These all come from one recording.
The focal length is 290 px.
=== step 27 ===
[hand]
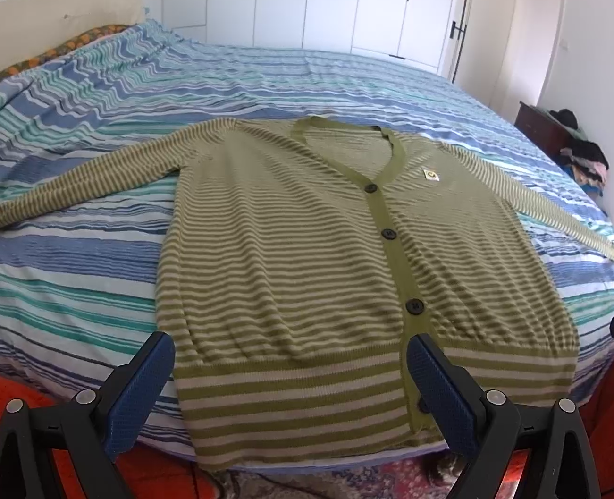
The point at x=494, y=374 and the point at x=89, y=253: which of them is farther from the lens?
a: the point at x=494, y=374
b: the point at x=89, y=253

b: the point at x=89, y=253

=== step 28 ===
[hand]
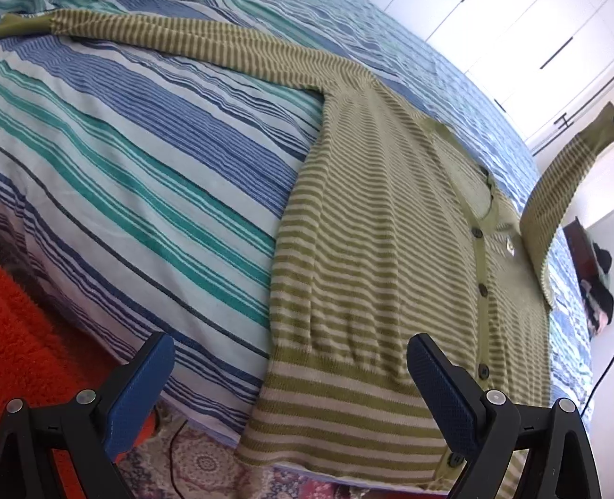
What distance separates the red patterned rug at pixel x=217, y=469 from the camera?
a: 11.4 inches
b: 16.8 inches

b: 16.8 inches

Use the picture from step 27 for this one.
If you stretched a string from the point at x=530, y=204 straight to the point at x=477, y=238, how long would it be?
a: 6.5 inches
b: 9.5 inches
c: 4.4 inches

b: 9.5 inches

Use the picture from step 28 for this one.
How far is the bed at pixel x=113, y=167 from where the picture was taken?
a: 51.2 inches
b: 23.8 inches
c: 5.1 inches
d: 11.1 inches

c: 5.1 inches

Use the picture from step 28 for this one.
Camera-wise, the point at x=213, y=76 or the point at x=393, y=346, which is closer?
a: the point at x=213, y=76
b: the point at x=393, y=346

b: the point at x=393, y=346

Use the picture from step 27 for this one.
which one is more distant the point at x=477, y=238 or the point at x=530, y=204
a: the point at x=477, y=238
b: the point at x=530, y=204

b: the point at x=530, y=204

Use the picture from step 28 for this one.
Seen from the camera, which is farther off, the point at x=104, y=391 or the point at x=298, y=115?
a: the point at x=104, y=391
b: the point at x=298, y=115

b: the point at x=298, y=115

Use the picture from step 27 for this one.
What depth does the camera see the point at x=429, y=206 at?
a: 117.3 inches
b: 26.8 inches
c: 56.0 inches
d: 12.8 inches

d: 12.8 inches

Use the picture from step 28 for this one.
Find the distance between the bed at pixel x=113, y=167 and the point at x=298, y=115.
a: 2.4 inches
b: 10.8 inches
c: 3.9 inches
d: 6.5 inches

d: 6.5 inches

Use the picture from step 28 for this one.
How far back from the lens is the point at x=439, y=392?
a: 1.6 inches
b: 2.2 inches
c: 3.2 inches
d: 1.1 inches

c: 3.2 inches

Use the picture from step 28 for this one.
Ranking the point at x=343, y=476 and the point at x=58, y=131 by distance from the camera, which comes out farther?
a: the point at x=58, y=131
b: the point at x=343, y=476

b: the point at x=343, y=476

